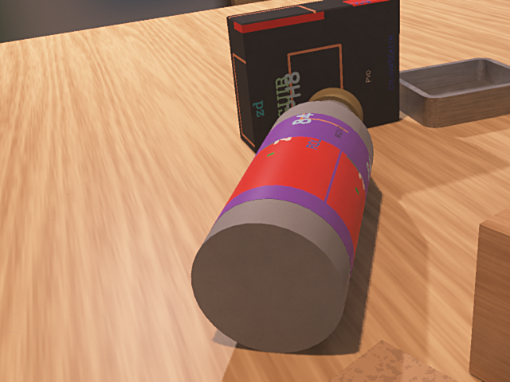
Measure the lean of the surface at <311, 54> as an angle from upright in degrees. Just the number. 0
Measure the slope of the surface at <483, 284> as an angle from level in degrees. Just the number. 90
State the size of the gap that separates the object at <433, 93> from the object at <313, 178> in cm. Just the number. 5.6
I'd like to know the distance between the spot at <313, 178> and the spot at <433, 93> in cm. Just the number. 22.1
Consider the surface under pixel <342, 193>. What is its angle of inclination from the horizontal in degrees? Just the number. 53
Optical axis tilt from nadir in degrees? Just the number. 64
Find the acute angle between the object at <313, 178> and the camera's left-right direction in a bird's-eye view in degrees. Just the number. 76
